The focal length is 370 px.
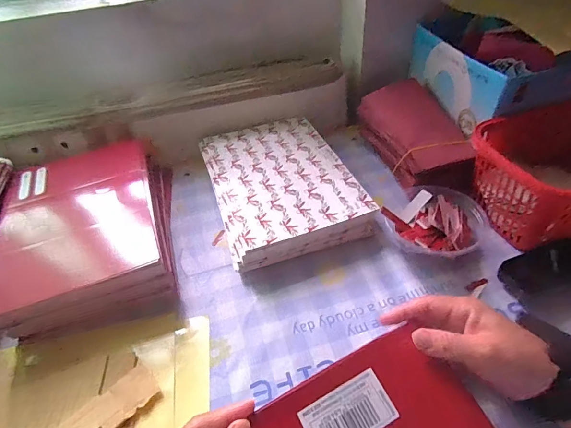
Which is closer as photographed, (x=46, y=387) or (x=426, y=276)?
(x=46, y=387)

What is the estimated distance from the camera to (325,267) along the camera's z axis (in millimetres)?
455

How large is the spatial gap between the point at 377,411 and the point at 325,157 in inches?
13.80

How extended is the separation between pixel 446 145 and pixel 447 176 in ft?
0.387

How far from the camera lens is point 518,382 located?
0.296m

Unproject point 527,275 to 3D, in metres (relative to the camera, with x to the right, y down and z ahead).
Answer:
(0.264, 0.067, 0.405)

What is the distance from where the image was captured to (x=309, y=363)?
1.231 ft

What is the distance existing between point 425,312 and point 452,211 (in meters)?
0.179

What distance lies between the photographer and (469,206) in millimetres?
460

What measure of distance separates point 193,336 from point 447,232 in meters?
0.316

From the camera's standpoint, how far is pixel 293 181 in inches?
20.24

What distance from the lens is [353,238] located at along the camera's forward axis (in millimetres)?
477

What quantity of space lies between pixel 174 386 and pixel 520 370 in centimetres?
30.8

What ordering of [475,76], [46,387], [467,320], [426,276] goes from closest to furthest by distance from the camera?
[467,320] < [46,387] < [426,276] < [475,76]

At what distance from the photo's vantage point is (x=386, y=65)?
61.9 cm

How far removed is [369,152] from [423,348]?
38.5cm

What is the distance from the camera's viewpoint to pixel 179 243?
0.508 meters

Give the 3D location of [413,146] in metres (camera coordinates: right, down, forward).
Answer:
(0.173, -0.091, 0.498)

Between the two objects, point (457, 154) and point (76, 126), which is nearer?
point (457, 154)

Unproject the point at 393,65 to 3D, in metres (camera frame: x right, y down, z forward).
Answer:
(0.180, -0.249, 0.618)

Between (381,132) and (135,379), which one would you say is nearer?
(135,379)

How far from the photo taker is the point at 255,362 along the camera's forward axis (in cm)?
38.0

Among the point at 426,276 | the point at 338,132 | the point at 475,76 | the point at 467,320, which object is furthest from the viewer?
the point at 338,132
